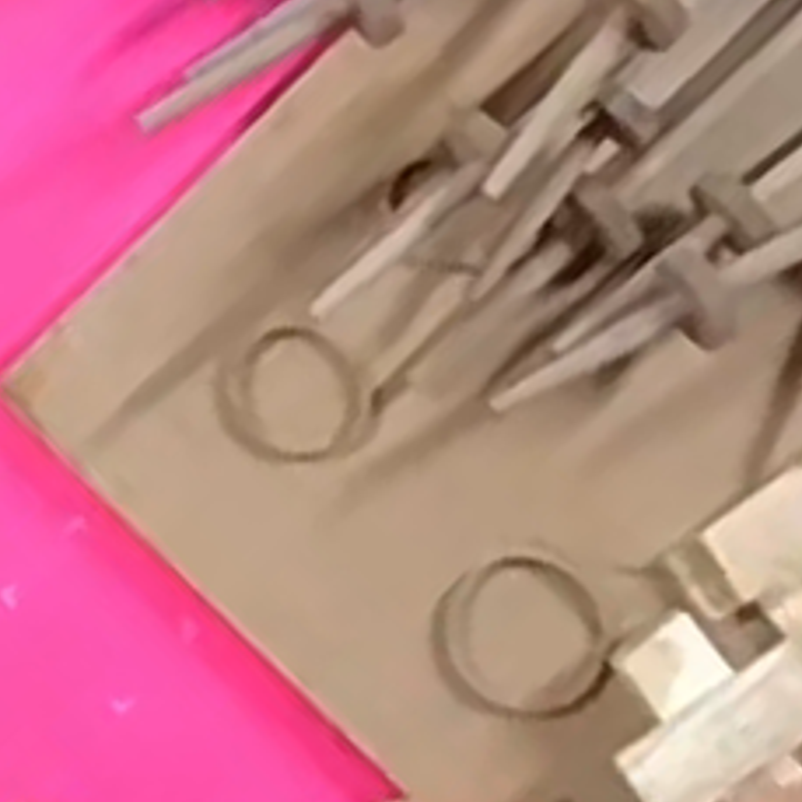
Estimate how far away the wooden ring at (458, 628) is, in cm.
67.5
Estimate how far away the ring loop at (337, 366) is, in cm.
69.5
